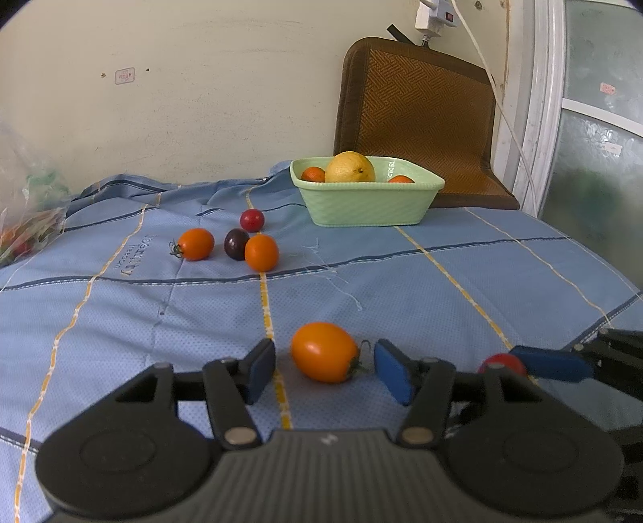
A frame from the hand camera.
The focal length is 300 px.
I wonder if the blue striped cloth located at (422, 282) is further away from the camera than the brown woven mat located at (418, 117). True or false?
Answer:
False
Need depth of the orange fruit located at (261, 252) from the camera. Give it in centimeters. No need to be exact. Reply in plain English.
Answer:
The range from the camera to the orange fruit located at (261, 252) is 23 centimeters.
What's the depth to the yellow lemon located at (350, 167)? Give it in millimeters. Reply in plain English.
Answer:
From where the picture was taken, the yellow lemon located at (350, 167) is about 350 millimeters away.
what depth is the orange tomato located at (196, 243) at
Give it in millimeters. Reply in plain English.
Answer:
The distance between the lens and the orange tomato located at (196, 243) is 238 millimeters.
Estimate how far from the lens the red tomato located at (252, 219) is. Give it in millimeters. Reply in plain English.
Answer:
The red tomato located at (252, 219) appears at a camera distance of 297 millimeters.
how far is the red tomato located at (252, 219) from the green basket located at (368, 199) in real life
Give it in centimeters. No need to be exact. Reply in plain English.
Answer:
The green basket located at (368, 199) and the red tomato located at (252, 219) sit about 12 centimeters from each other.
